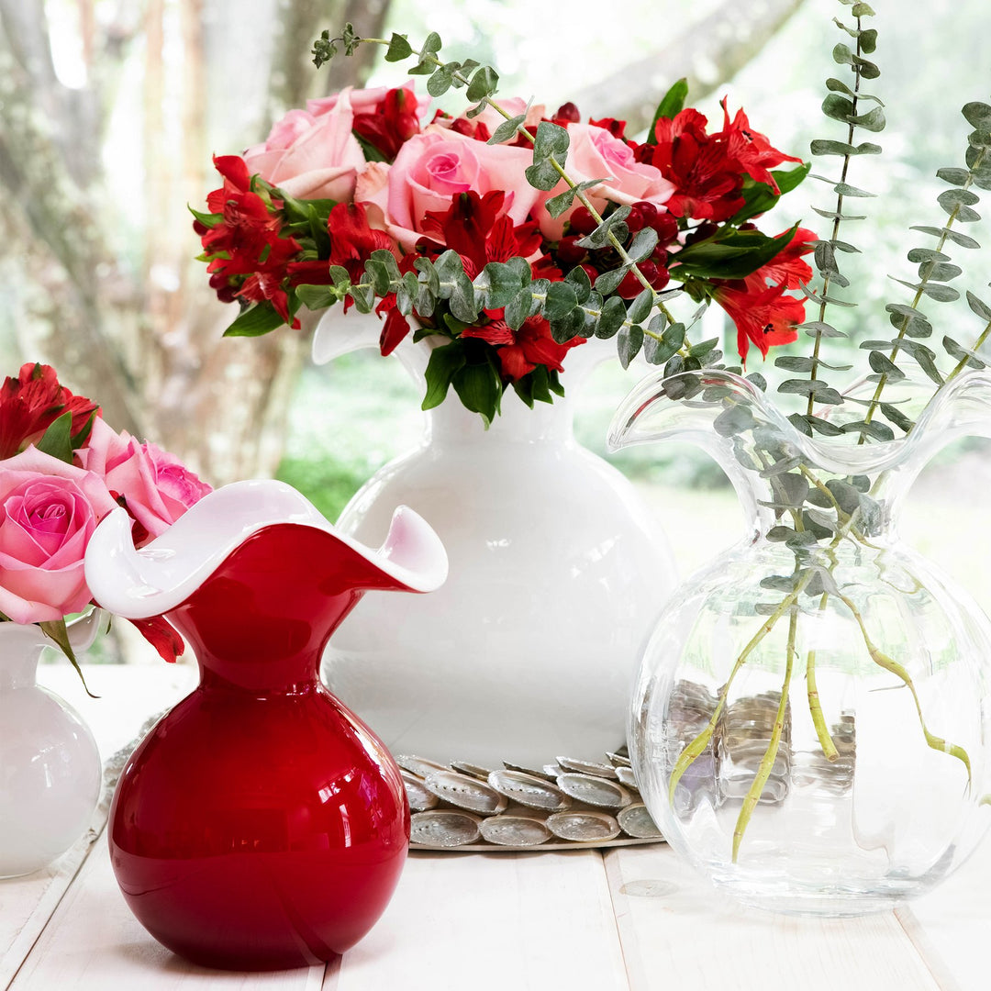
In terms of distance from the camera, does the capiz shell trivet exceed the red fluted glass vase at pixel (257, 731)? Yes.
The spot at (723, 643) is how far from the camera? (in inches) Number only. 35.4
What distance is the spot at (724, 250) from the camera at? (in inches) Number only. 39.8
need distance the capiz shell trivet at pixel (524, 805) to the red fluted glass vase at pixel (257, 731)
(in inches) Number only. 7.4
Can you tell how far the spot at (3, 523) is from the camera? (in inches) Number only. 35.2
Please tell me the depth of the spot at (774, 746) as seen from the camera. (in inches) Number only. 34.7
